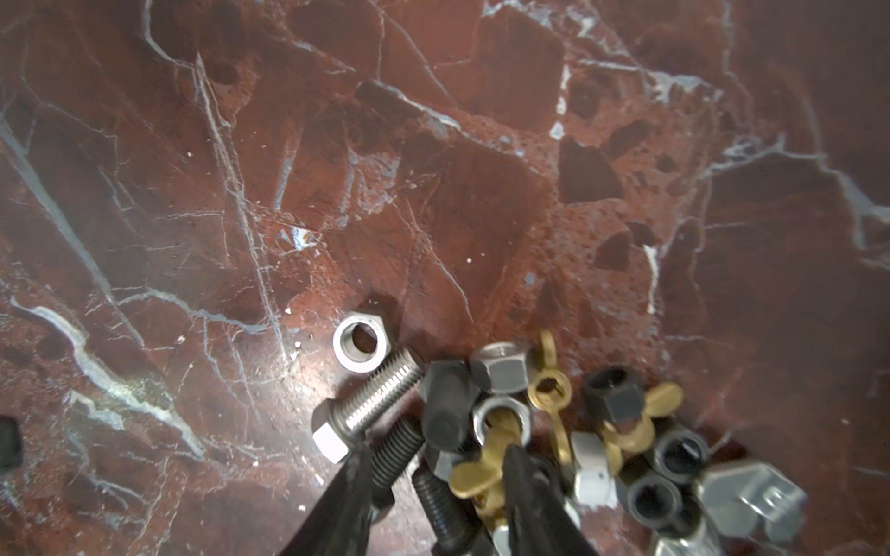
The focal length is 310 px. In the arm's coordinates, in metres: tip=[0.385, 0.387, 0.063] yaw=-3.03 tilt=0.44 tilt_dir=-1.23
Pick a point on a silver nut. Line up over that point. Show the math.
Silver nut: pixel (502, 363)
Spot straight below the gripper: (441, 439)
Gap right in the picture ≈ 0.021 m
Gap up in the picture ≈ 0.021 m
Picture right, in the arm's axes = (cos(yaw), sin(yaw)) = (cos(-3.03), sin(-3.03)) = (-0.994, -0.111)
Picture up, in the arm's axes = (-sin(yaw), cos(yaw)) = (0.111, -0.994)
Move = gap right × picture right + gap up × picture up = 0.021 × (-0.994, -0.111) + 0.021 × (0.111, -0.994) = (-0.019, -0.023) m
Target = tip + move = (0.385, 0.387) + (-0.019, -0.023) = (0.366, 0.364) m
Length of the move = √((-0.019)² + (-0.023)²) = 0.030 m
Lined up already (within 0.02 m)? 0.030 ≥ 0.02, so no
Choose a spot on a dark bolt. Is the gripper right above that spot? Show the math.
Dark bolt: pixel (449, 392)
Spot straight below the gripper: (441, 439)
Gap right in the picture ≈ 0.001 m
Gap up in the picture ≈ 0.011 m
Picture right, in the arm's axes = (cos(yaw), sin(yaw)) = (cos(-3.03), sin(-3.03)) = (-0.994, -0.111)
Picture up, in the arm's axes = (-sin(yaw), cos(yaw)) = (0.111, -0.994)
Move = gap right × picture right + gap up × picture up = 0.001 × (-0.994, -0.111) + 0.011 × (0.111, -0.994) = (0.000, -0.011) m
Target = tip + move = (0.385, 0.387) + (0.000, -0.011) = (0.385, 0.376) m
Length of the move = √(0.000² + (-0.011)²) = 0.011 m
Lined up (within 0.02 m)? 0.011 < 0.02, so yes
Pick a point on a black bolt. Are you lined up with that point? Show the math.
Black bolt: pixel (455, 527)
Spot straight below the gripper: (441, 439)
Gap right in the picture ≈ 0.004 m
Gap up in the picture ≈ -0.048 m
Picture right, in the arm's axes = (cos(yaw), sin(yaw)) = (cos(-3.03), sin(-3.03)) = (-0.994, -0.111)
Picture up, in the arm's axes = (-sin(yaw), cos(yaw)) = (0.111, -0.994)
Move = gap right × picture right + gap up × picture up = 0.004 × (-0.994, -0.111) + (-0.048) × (0.111, -0.994) = (-0.009, 0.047) m
Target = tip + move = (0.385, 0.387) + (-0.009, 0.047) = (0.376, 0.434) m
Length of the move = √((-0.009)² + 0.047²) = 0.048 m
Lined up (within 0.02 m)? 0.048 ≥ 0.02, so no
